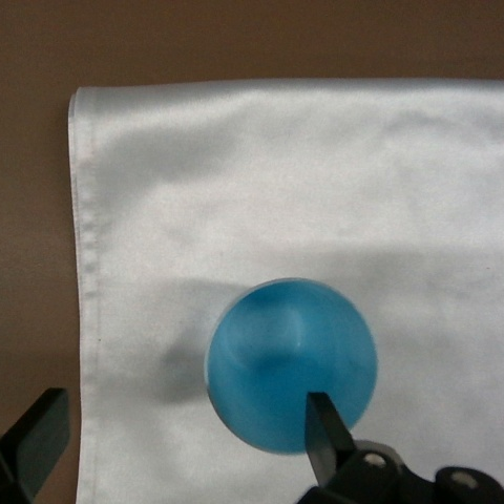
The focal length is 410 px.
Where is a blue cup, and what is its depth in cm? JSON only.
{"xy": [292, 340], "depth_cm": 25.7}
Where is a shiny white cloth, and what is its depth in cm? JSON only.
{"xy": [395, 193], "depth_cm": 26.3}
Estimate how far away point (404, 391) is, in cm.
26.1
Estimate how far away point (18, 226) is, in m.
0.256
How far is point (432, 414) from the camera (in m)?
0.262
